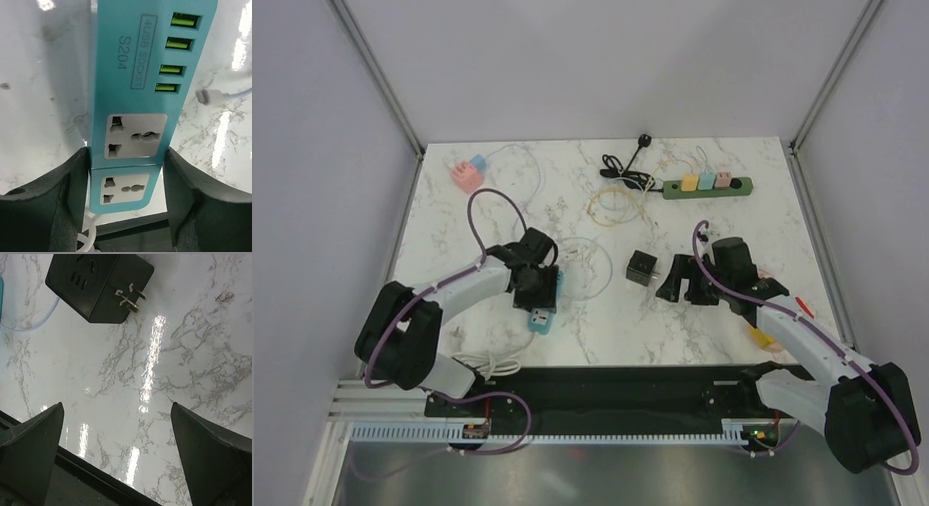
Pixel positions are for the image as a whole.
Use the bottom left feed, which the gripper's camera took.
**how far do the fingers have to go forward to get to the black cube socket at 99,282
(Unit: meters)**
0.070m

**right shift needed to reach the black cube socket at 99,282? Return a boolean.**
false

